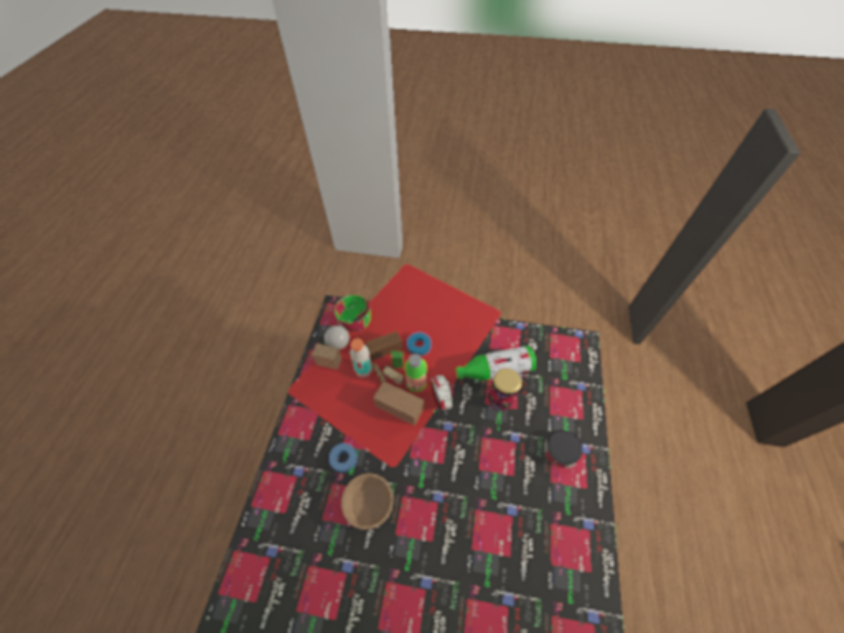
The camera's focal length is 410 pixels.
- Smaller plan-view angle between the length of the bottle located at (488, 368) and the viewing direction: 78 degrees
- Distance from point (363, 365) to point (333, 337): 5.0 in
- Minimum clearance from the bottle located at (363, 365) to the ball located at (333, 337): 2.4 in
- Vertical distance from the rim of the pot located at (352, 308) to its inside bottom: 1.9 in
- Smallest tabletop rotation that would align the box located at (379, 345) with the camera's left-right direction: 24 degrees
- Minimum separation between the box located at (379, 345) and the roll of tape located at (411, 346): 0.6 in
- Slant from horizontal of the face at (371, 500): 0 degrees
